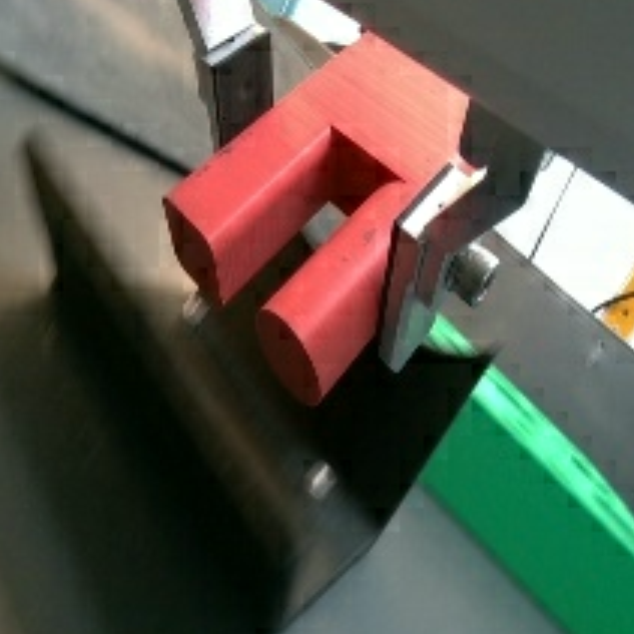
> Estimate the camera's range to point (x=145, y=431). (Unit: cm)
Around 13.1 centimetres.
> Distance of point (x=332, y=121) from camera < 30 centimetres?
yep
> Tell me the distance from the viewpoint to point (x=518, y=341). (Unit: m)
Approximately 0.561 metres.
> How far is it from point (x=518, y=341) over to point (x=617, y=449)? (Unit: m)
Roughly 0.131 metres.
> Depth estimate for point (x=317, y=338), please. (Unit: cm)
It's 11.7 centimetres away.
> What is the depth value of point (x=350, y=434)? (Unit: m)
0.185 metres or so.
